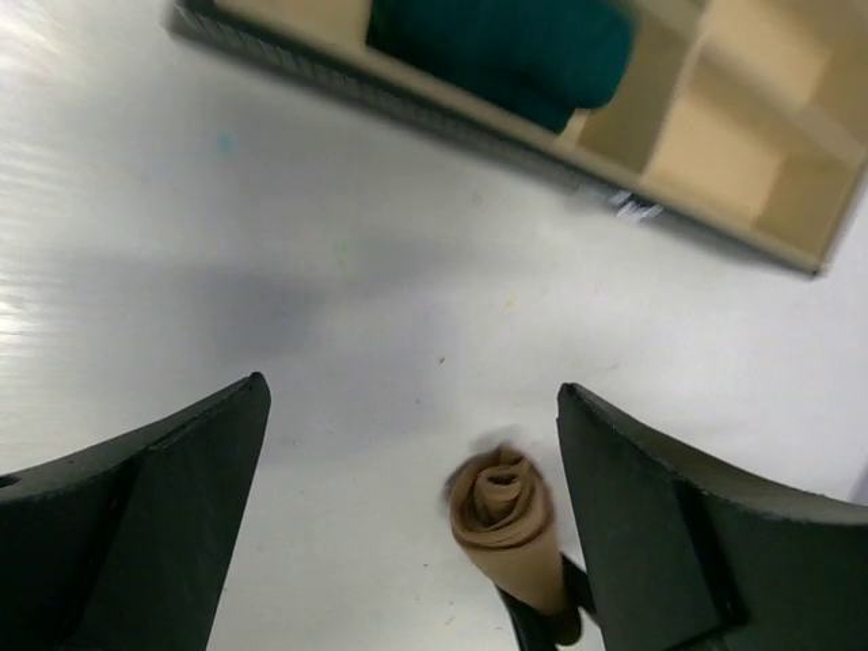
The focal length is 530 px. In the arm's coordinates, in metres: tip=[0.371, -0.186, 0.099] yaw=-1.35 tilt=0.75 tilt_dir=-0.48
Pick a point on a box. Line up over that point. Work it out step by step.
Box: at (734, 125)
Spot straight below the gripper: (313, 314)
Offset right in the image: about 0.240 m
Offset up in the image: about 0.079 m
Image right, in the arm's axes = (cos(yaw), sin(yaw)) = (cos(-1.35), sin(-1.35)) = (0.219, -0.976)
Image up, in the arm's axes = (-sin(yaw), cos(yaw)) = (0.976, 0.219)
Move = offset right * image right + offset up * image up = 0.240 * (0.219, -0.976) + 0.079 * (0.976, 0.219) = (0.130, -0.217) m
Target = tip + move = (0.371, -0.186) + (0.130, -0.217) = (0.501, -0.403) m
Distance to move = sqrt(0.130^2 + (-0.217)^2) = 0.253 m
Lined up to begin with (within 0.02 m)? 0.253 >= 0.02, so no
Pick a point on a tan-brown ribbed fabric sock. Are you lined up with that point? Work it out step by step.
Tan-brown ribbed fabric sock: at (502, 509)
Spot straight below the gripper: (313, 314)
Offset right in the image: about 0.079 m
Offset up in the image: about -0.105 m
Image right, in the arm's axes = (cos(yaw), sin(yaw)) = (cos(-1.35), sin(-1.35)) = (0.219, -0.976)
Image up, in the arm's axes = (-sin(yaw), cos(yaw)) = (0.976, 0.219)
Move = offset right * image right + offset up * image up = 0.079 * (0.219, -0.976) + (-0.105) * (0.976, 0.219) = (-0.085, -0.100) m
Target = tip + move = (0.371, -0.186) + (-0.085, -0.100) = (0.286, -0.286) m
Distance to move = sqrt((-0.085)^2 + (-0.100)^2) = 0.131 m
Lined up (within 0.02 m)? 0.131 >= 0.02, so no
